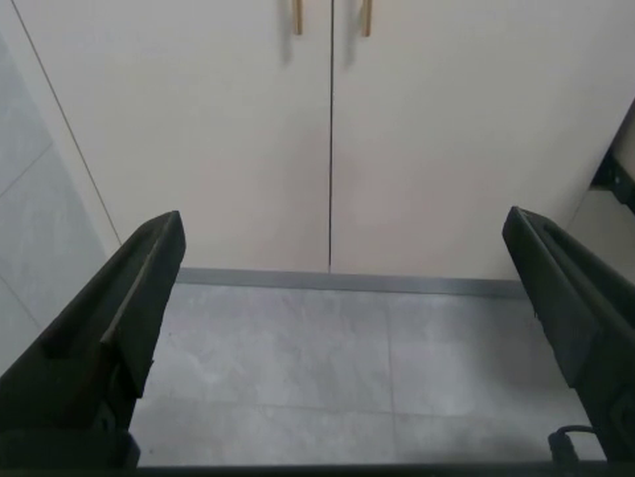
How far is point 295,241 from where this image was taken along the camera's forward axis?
0.836 meters

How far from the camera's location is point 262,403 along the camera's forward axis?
81.4cm

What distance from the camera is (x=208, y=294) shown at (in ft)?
3.340

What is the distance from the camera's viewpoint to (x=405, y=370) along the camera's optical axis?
865mm

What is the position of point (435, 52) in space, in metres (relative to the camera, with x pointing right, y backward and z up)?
(0.155, -0.567, 0.244)

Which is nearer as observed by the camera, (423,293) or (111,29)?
(111,29)

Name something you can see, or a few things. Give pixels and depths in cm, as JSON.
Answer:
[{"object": "cabinet doors", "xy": [323, 119], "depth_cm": 64.6}]

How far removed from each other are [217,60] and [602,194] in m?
0.644

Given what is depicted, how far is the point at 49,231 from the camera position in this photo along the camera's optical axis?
68.6cm

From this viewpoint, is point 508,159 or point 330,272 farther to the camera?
point 330,272

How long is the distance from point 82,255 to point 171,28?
1.464 ft

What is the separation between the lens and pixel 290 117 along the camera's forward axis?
0.645 metres

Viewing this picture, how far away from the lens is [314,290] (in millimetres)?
1025

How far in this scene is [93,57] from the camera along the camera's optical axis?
592 mm

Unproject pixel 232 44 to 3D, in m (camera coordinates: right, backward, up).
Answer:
(-0.114, -0.572, 0.257)

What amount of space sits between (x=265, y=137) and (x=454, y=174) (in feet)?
1.020

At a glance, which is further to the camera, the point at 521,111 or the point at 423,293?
the point at 423,293

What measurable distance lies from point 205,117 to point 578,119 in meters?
0.549
